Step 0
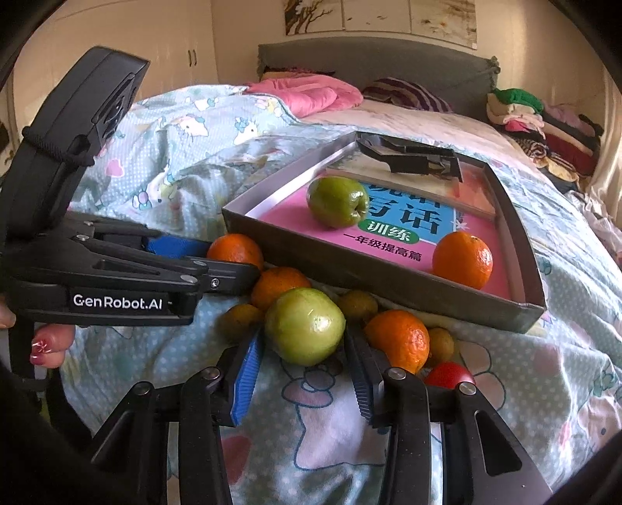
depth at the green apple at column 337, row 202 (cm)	17.3
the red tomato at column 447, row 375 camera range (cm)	9.4
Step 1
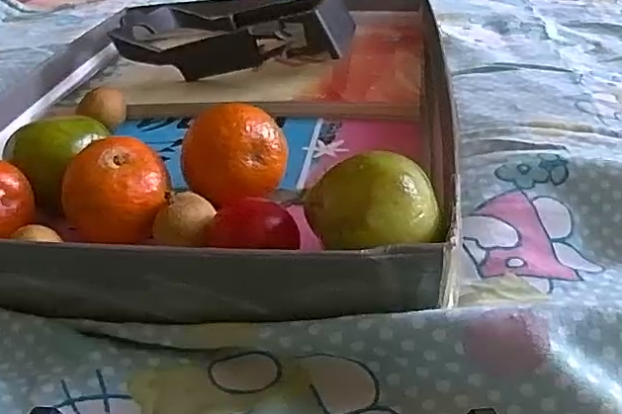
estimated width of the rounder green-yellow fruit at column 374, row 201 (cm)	3.8
